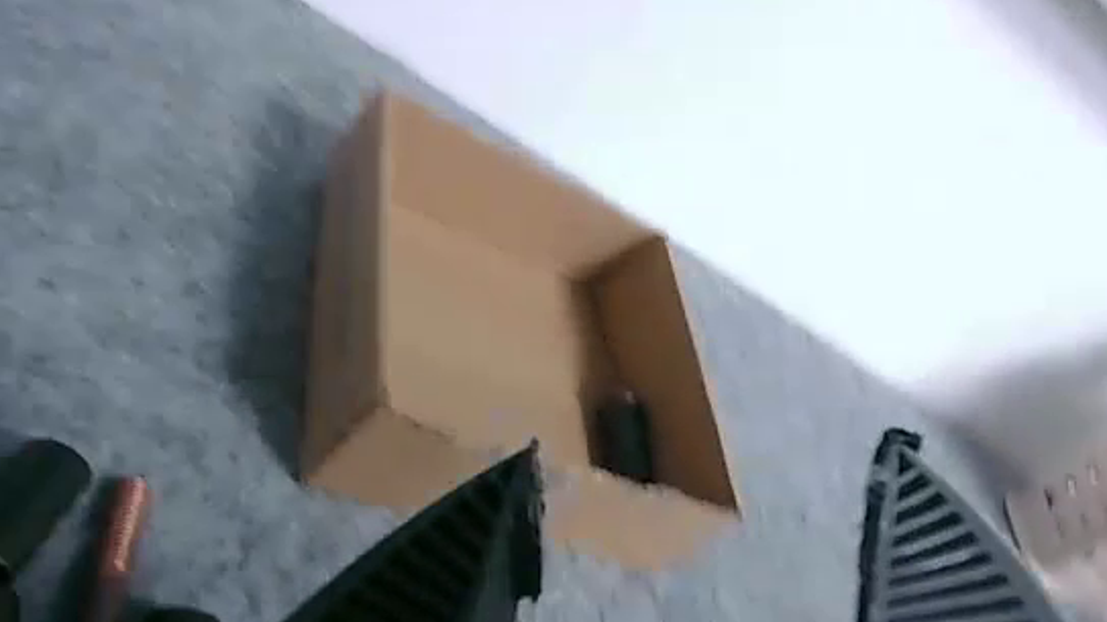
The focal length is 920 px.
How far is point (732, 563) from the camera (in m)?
0.40
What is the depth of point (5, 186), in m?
0.28
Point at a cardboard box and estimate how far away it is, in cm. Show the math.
Location: (490, 296)
Edges: (316, 286), (703, 375)
Size in the image = √((703 − 316)² + (375 − 286)²) = 397 px
True size ≈ 15.8 cm
Depth = focal length × true size ÷ size in the image = 920 × 15.8 ÷ 397 = 36.6 cm
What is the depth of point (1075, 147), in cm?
51.1
